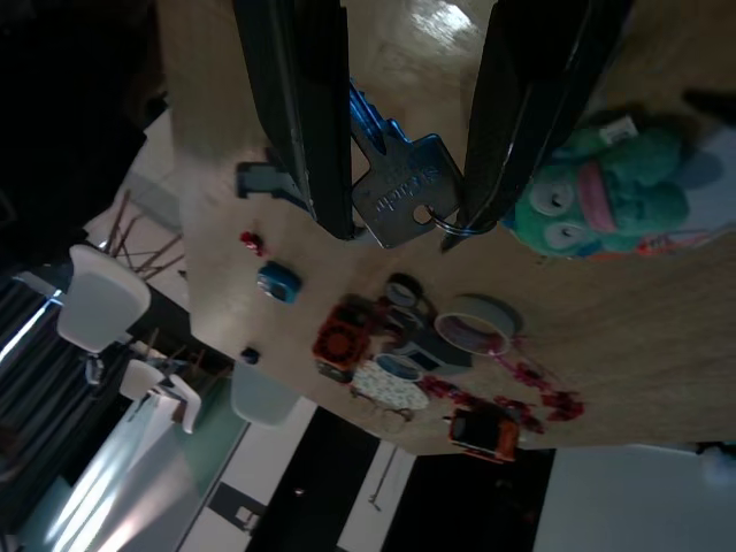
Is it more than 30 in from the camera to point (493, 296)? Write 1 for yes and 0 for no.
0
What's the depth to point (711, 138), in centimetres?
24.9
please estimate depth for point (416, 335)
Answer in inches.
20.7
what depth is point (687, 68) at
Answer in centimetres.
22.7
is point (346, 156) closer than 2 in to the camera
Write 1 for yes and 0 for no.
0
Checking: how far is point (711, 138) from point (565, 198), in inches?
3.1
